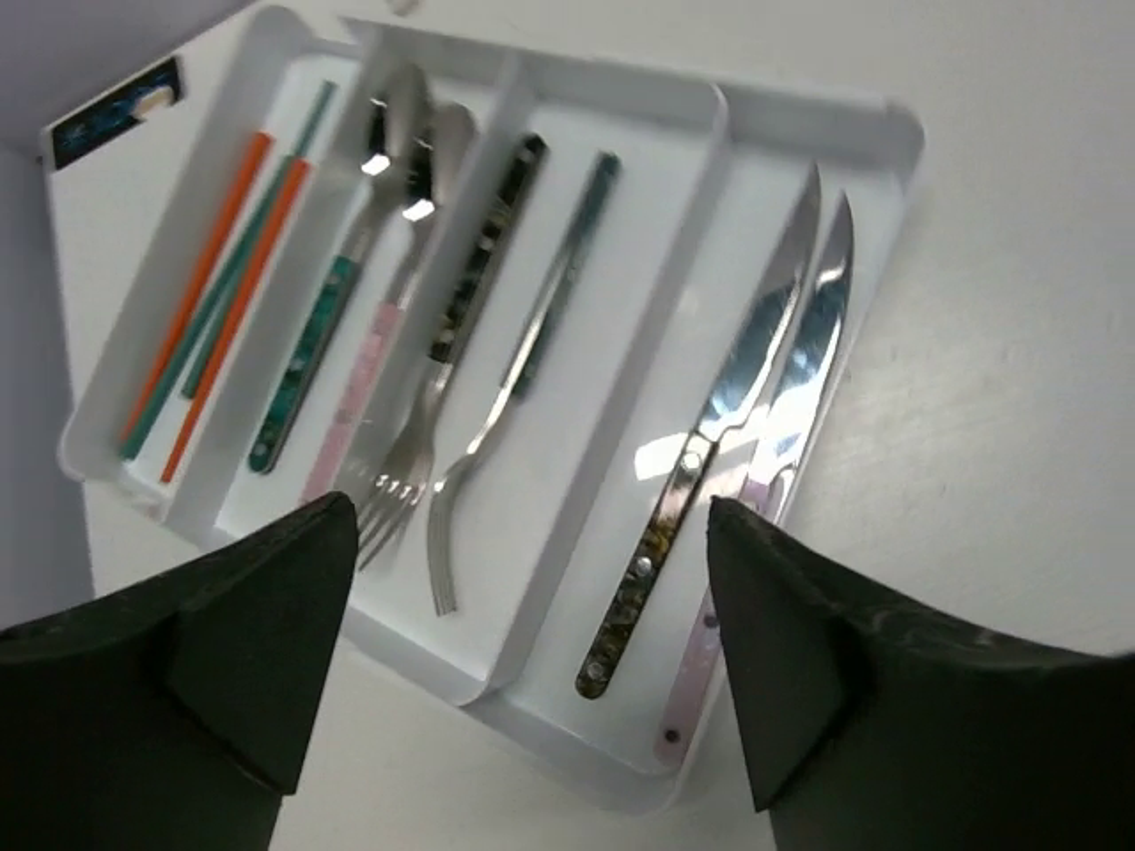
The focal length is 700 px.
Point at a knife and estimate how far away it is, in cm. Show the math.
Position in the image: (738, 385)
Edges: (591, 700), (819, 211)
Span in the image = √((819 - 591)² + (700 - 211)²) = 540 px
Actual span ≈ 22.1 cm
Distance from the camera = focal length × actual span / span in the image = 700 × 22.1 / 540 = 28.6 cm
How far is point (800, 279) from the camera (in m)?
0.28
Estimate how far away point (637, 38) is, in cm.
32.9
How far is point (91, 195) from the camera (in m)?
0.42
